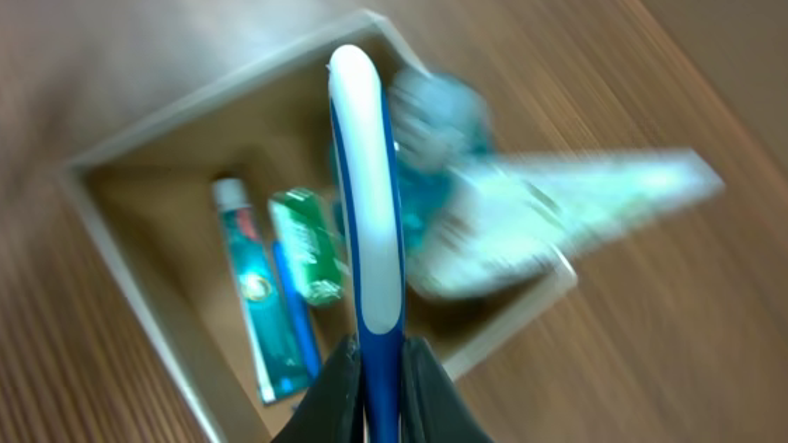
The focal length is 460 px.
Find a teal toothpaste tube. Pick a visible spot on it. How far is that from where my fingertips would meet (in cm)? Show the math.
Where the fingertips would meet: at (391, 356), depth ~ 9.5 cm
Teal toothpaste tube: at (282, 375), depth ~ 28.4 cm
Ahead = object depth - fingertip depth = 28.4 - 9.5 = 18.9 cm
Right of the fingertips ~ -6.9 cm
Down from the fingertips ~ 8.2 cm
Total distance = sqrt(ahead**2 + right**2 + down**2) = sqrt(18.9**2 + (-6.9)**2 + 8.2**2) = 21.7 cm
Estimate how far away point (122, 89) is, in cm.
33.6
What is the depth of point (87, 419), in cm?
27.0
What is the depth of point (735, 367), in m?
0.341
